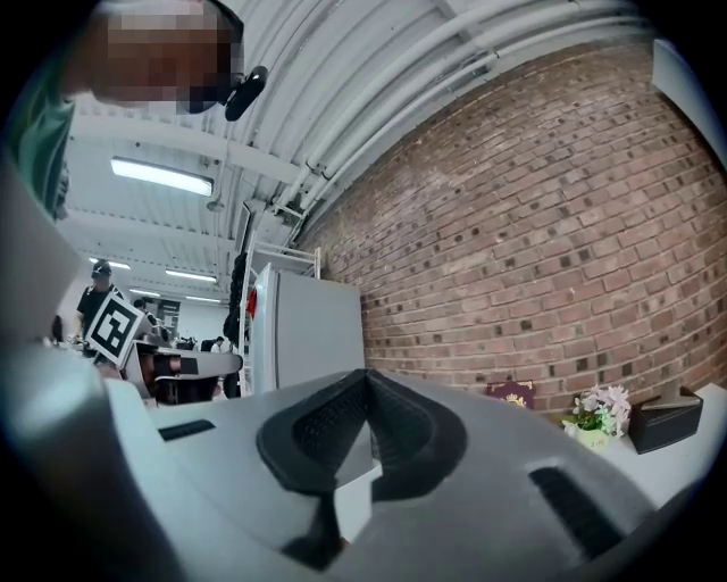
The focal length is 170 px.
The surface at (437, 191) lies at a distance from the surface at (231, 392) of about 172.1cm.
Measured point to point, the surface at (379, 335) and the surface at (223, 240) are 334.5cm apart.
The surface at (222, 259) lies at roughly 327.8cm from the camera.
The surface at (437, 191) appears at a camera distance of 81.2cm.
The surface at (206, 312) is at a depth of 441.5cm.
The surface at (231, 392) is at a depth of 81.6cm.
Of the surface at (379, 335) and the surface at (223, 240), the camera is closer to the surface at (379, 335).
